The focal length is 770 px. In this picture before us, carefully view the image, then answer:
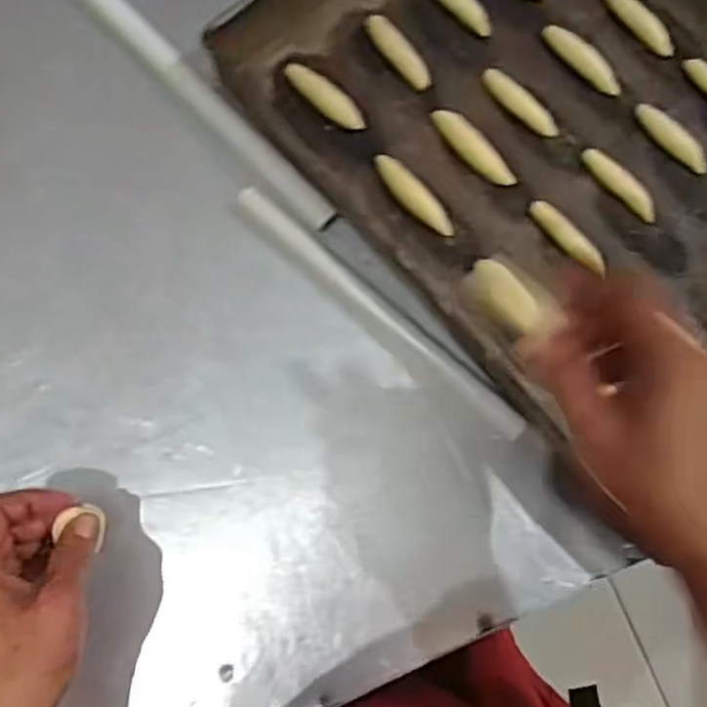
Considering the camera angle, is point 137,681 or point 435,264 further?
point 435,264

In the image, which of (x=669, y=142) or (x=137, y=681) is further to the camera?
(x=669, y=142)

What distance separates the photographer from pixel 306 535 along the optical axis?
1.828 feet

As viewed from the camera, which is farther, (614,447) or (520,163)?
(520,163)

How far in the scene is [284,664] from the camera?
0.538 meters

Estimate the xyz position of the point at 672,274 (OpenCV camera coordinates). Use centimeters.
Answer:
(24.6, -6.1, 58.0)

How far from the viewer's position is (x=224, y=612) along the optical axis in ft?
1.793

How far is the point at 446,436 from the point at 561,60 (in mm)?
321

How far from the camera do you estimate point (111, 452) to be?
0.558 metres

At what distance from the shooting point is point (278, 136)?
1.939 feet

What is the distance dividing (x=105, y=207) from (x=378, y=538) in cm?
31.6

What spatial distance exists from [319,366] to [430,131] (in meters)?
0.208

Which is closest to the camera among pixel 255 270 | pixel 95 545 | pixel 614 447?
pixel 614 447

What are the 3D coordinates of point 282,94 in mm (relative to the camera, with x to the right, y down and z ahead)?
(-54, -199, 605)

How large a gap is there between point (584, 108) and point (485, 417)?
26.4 cm

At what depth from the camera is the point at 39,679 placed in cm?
42.0

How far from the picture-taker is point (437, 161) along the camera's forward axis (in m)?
0.608

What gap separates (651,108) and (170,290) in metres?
0.406

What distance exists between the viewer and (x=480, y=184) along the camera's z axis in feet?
1.992

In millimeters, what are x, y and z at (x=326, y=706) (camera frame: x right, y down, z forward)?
(-19, 249, 538)

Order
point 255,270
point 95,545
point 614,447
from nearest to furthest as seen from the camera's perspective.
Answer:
point 614,447 < point 95,545 < point 255,270

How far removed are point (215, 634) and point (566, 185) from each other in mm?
428

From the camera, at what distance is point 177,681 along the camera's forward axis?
0.539m
